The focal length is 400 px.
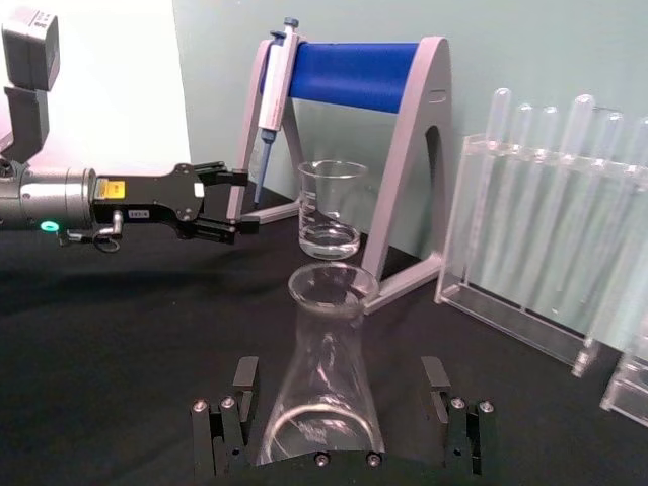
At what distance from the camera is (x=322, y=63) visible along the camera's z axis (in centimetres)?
47.2

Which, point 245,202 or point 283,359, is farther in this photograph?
point 245,202

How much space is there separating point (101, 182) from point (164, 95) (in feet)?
2.408

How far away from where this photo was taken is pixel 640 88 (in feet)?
1.083

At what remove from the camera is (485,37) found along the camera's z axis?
415 millimetres

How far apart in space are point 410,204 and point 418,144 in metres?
0.165

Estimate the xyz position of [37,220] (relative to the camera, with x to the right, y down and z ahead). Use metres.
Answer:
(-0.244, -0.019, 0.334)

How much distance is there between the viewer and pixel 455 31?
1.439ft

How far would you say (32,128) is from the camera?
0.956 feet

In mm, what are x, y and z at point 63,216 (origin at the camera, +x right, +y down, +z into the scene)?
(-225, -23, 339)

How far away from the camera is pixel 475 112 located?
44.7 cm

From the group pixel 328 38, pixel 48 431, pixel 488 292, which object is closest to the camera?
pixel 48 431

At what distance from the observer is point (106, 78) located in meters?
0.906

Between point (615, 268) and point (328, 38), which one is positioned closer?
point (615, 268)

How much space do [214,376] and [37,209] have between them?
205 mm

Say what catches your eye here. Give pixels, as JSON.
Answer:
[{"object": "flask", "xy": [326, 377]}]

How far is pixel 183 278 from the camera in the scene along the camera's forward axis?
0.480 metres

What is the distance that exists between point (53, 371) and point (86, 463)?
0.110 metres
